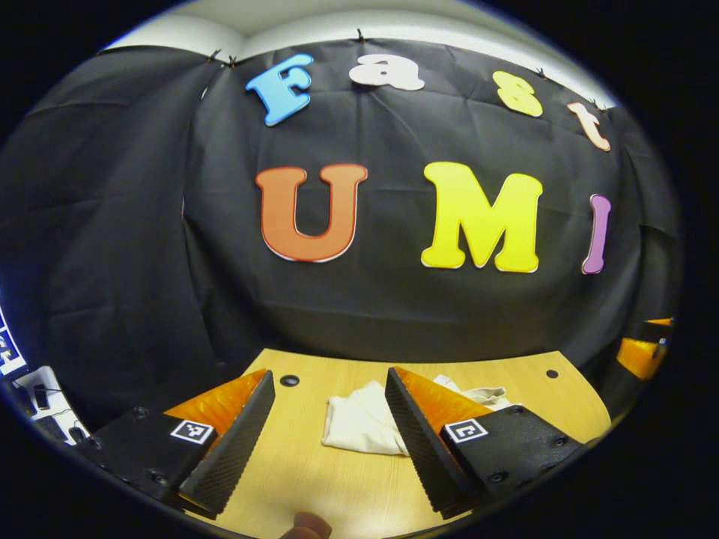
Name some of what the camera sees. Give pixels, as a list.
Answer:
- wooden table (306, 479)
- cream garment (355, 423)

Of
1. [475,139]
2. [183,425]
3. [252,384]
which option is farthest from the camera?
[475,139]

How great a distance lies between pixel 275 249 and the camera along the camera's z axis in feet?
2.12

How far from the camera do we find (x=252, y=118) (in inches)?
22.36

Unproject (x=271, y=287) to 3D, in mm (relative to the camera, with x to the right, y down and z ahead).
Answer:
(-257, 58, 665)

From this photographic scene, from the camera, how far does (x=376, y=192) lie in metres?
0.59

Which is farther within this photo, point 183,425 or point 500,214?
point 500,214

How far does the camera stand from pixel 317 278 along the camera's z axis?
25.49 inches

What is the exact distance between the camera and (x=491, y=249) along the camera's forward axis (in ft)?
1.92

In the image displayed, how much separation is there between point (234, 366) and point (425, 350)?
0.70m

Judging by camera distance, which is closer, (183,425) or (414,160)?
(183,425)

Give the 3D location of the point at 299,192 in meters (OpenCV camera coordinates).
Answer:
(-0.161, -0.241, 0.610)

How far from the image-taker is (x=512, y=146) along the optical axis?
1.709 feet

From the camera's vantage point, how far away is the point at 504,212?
0.56 meters

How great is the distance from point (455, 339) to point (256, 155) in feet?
2.84

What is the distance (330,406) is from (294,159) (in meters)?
0.72

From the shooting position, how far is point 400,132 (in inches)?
21.75

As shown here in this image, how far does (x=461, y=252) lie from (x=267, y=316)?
604 millimetres
